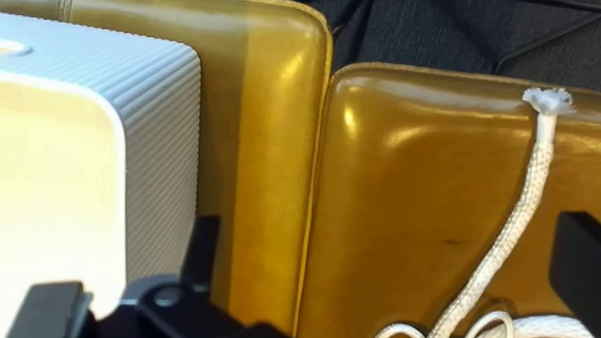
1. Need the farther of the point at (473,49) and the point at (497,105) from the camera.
The point at (473,49).
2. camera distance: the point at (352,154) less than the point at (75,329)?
No.
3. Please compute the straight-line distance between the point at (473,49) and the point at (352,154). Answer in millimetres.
869 mm.
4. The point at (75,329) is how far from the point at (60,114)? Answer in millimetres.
435 mm.
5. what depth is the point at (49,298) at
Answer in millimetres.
113 mm.
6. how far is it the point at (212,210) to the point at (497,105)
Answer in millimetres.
240 mm.
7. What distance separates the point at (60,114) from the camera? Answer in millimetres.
502 mm.
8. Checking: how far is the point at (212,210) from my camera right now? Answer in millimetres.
509 mm.
